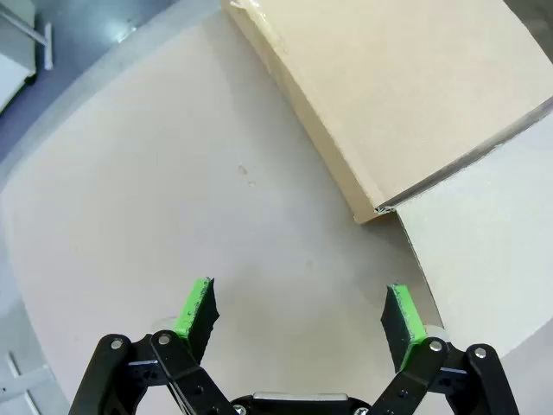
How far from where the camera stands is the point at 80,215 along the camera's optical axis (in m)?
0.276

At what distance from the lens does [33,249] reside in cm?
28.7

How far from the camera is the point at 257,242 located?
9.63 inches

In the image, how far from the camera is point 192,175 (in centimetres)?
25.9

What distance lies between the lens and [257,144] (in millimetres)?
252

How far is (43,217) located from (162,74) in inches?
8.16

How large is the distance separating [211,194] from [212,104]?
0.081 metres

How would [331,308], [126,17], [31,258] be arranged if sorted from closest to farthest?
[331,308] < [31,258] < [126,17]

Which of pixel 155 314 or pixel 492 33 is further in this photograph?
pixel 155 314

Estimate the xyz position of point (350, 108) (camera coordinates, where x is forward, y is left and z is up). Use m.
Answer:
(0.135, -0.034, 0.047)

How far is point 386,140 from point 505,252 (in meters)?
0.079

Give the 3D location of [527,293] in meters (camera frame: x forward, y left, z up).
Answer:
(0.115, -0.124, -0.040)

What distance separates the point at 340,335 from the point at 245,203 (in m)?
0.128

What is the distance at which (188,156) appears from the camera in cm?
26.1

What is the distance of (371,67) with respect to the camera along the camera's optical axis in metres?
0.135

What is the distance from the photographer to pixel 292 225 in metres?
0.242

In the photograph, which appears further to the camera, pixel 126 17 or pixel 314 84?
pixel 126 17

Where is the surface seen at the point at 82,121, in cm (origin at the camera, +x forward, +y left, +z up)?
(28.7, 21.2, 9.9)

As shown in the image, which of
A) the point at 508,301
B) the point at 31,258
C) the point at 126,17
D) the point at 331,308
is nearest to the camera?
the point at 508,301

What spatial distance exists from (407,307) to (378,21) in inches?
5.57

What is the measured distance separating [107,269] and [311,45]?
0.844 ft

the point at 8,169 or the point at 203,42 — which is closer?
the point at 203,42

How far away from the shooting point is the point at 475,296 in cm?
12.0
